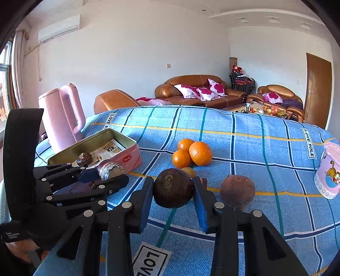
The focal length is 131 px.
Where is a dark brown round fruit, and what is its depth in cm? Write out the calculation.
Pixel: (172, 187)
Endpoints: (173, 167), (173, 208)
Size in pixels = 208 − 167 = 41 px
Actual size ≈ 3.6 cm
Distance = focal length × actual size / size in pixels = 131 × 3.6 / 41 = 11.5 cm
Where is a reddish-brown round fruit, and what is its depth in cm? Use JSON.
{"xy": [237, 190], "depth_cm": 13.7}
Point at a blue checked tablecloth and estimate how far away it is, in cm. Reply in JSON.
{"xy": [244, 136], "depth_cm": 27.0}
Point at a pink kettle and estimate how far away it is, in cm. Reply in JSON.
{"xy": [62, 116], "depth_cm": 30.1}
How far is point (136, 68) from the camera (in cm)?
204.2
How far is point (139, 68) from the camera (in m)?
2.07
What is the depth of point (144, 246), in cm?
11.8
